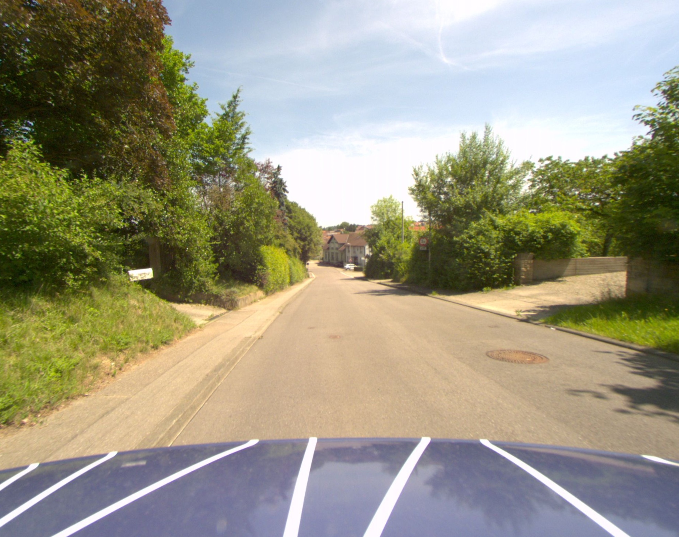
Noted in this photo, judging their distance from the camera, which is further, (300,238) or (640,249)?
(300,238)

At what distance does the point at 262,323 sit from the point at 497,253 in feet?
34.5

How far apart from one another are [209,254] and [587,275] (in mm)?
15578

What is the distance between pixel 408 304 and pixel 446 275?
20.4ft

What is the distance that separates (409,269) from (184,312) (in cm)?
2096

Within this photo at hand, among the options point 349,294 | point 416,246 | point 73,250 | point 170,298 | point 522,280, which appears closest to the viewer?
point 73,250

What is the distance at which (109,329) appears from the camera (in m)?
5.13

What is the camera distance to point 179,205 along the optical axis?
34.3ft

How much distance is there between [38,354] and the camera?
3869 millimetres

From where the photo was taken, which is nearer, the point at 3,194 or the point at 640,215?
the point at 3,194

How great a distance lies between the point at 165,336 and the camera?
20.5 ft

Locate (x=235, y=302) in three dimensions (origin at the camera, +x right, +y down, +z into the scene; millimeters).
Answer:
(-3702, 1178, 11414)

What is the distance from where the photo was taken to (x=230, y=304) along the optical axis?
37.6ft

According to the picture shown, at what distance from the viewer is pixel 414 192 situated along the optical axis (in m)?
19.2

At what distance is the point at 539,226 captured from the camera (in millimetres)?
14423

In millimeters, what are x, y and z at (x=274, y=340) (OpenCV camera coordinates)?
(-1623, 1737, 7998)

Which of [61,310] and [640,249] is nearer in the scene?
[61,310]

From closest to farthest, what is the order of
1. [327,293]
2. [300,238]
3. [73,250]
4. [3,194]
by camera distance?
[3,194] → [73,250] → [327,293] → [300,238]

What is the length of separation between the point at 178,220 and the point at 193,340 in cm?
441

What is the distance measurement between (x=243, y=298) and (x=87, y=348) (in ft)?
26.9

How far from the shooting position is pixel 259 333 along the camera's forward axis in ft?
28.0

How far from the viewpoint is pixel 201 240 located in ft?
38.7

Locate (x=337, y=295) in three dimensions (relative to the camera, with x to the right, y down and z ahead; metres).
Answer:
(-0.21, 1.57, 19.62)
